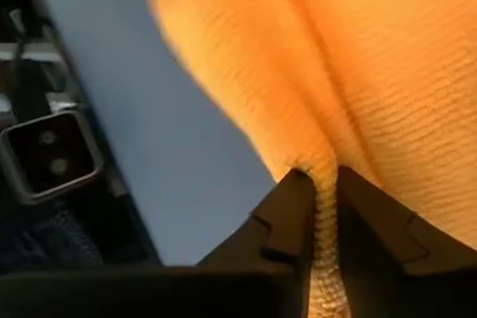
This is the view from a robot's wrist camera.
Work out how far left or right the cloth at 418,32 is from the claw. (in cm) right: 2.0
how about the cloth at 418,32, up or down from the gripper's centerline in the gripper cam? up
